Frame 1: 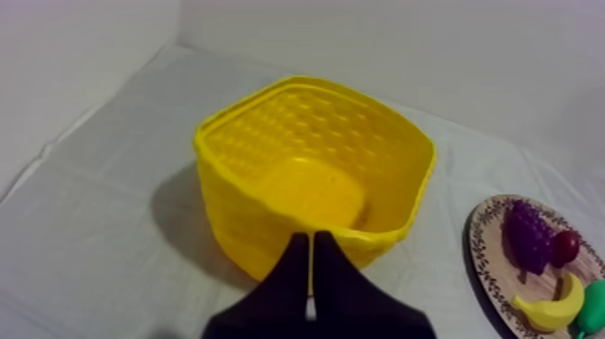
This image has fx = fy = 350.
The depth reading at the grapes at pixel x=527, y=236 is 39.1 cm.
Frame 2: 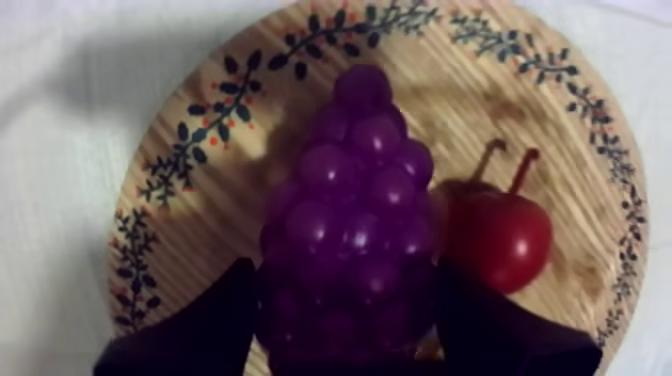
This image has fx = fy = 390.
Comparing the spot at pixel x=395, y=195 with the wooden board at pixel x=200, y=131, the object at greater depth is the wooden board at pixel x=200, y=131.
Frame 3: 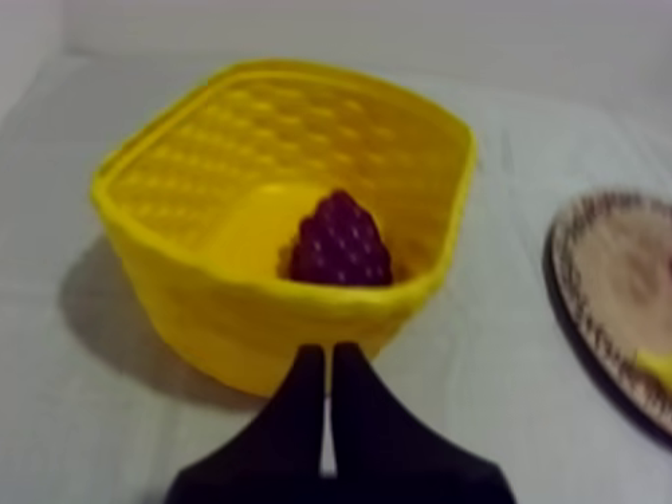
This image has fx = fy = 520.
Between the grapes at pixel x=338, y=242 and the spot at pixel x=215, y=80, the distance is 14.8 cm.
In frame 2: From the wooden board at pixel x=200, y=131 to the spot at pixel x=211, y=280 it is 6.8 cm.
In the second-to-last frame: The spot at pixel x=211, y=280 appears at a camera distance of 17.0 cm.
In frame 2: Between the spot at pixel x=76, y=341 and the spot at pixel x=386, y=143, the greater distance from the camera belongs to the spot at pixel x=76, y=341.
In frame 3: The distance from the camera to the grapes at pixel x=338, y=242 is 35.2 cm.
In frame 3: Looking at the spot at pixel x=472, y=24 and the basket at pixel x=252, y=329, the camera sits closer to the basket at pixel x=252, y=329.
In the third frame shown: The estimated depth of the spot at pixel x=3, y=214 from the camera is 38.7 cm.
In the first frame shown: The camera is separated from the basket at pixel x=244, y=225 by 26.3 cm.
